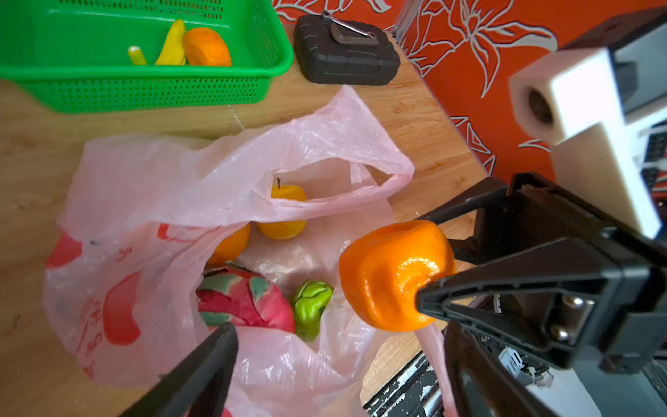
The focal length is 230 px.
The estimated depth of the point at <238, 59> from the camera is 47cm.
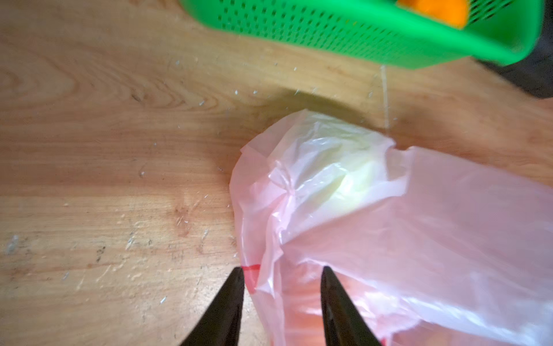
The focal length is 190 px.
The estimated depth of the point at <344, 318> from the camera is 6cm.
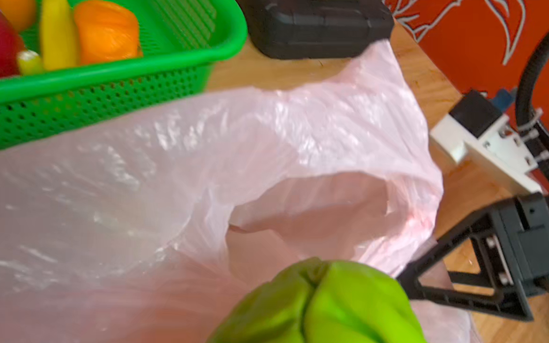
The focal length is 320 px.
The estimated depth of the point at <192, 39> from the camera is 41cm.
